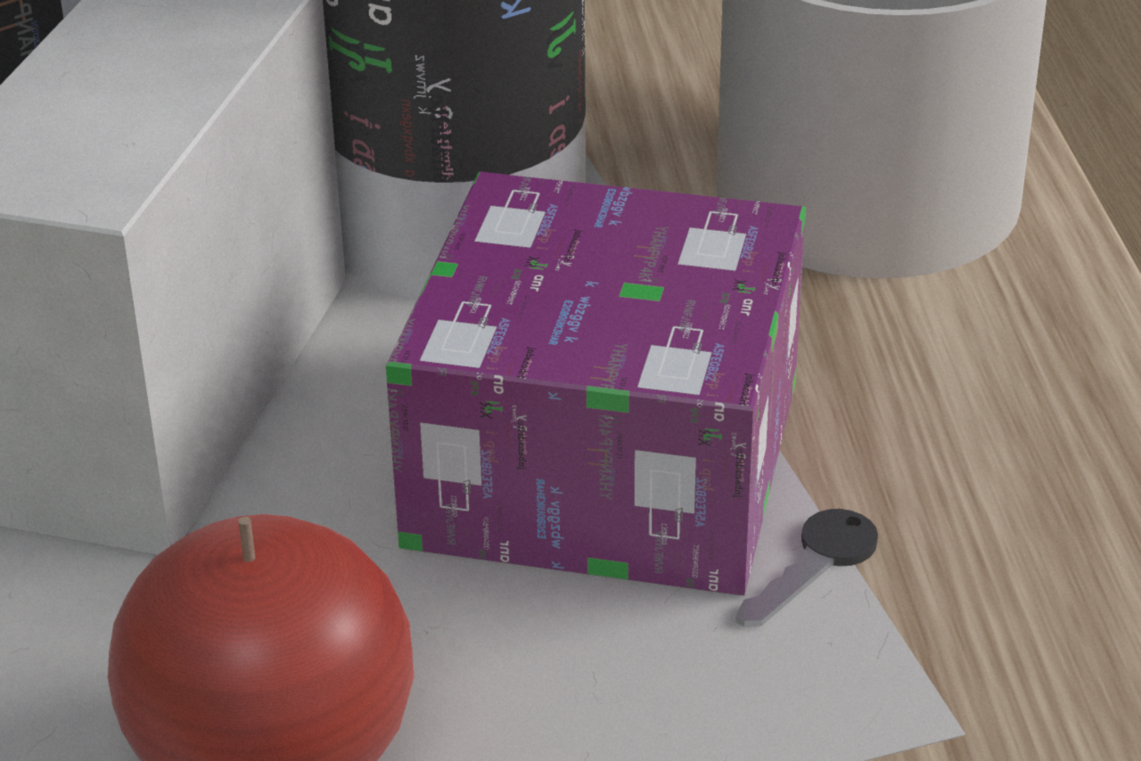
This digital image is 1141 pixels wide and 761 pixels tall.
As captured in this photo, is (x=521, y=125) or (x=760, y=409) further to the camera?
(x=521, y=125)

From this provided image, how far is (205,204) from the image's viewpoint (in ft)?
1.838

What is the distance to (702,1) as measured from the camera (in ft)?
2.653

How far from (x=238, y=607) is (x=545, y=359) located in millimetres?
106

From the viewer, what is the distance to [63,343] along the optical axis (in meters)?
0.541

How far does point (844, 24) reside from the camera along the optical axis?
0.625m

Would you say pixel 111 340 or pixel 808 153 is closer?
pixel 111 340

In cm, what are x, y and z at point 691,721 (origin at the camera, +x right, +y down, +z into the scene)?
(2.7, 7.7, 52.7)

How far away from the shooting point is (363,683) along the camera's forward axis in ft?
1.570

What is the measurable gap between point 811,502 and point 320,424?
5.19 inches

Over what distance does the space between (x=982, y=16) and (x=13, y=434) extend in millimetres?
277

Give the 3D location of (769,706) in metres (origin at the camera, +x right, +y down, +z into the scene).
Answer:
(0.045, 0.074, 0.531)

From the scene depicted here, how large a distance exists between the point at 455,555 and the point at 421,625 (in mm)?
25

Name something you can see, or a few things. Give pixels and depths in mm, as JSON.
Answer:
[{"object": "box", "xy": [598, 381], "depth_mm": 535}]

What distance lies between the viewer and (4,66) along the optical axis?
2.097ft

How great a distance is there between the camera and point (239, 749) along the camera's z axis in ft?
1.547

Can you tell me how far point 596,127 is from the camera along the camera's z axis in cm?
74.0

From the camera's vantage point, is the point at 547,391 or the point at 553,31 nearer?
the point at 547,391
